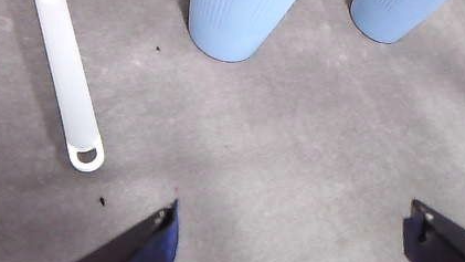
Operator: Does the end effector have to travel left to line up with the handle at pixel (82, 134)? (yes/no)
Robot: Yes
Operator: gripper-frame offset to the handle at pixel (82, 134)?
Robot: Left by 125 mm; down by 42 mm; forward by 162 mm
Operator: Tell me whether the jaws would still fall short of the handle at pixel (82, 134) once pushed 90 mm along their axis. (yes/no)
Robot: Yes
